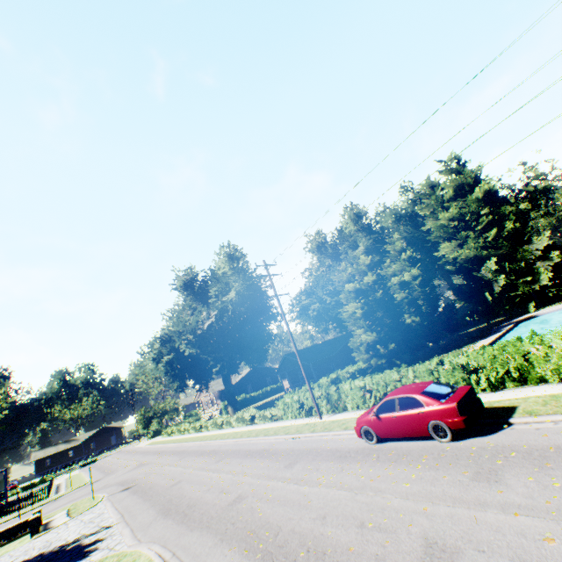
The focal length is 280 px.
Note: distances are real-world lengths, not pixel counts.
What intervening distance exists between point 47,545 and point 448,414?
63.1 ft

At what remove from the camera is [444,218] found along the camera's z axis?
40.6 meters

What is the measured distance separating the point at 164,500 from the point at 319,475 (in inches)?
354

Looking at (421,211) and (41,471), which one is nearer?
(421,211)

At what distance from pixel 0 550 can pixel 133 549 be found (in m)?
14.5

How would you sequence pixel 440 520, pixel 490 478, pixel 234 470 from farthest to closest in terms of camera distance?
pixel 234 470
pixel 490 478
pixel 440 520

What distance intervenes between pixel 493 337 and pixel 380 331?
989cm

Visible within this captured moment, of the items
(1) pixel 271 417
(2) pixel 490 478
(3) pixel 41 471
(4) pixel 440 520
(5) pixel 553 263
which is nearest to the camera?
(4) pixel 440 520

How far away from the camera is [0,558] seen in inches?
568

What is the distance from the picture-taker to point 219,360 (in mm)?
37406

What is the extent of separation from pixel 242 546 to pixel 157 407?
68082 mm

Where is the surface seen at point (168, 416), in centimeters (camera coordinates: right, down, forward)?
(-2645, 3181, 6588)

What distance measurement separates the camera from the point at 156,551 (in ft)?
29.4

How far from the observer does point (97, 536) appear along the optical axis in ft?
40.3

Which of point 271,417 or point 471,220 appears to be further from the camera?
point 471,220

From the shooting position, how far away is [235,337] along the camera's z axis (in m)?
35.0

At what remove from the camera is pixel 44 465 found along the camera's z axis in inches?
2901

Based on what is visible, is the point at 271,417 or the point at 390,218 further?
the point at 390,218

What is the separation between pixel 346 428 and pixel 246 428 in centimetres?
1480

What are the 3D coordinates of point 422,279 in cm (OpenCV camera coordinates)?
(1964, -18, 3891)

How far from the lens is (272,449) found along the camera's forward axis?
1608 cm

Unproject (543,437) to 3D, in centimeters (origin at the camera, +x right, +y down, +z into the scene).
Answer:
(685, 410, 735)

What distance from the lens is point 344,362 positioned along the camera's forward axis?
39031 millimetres
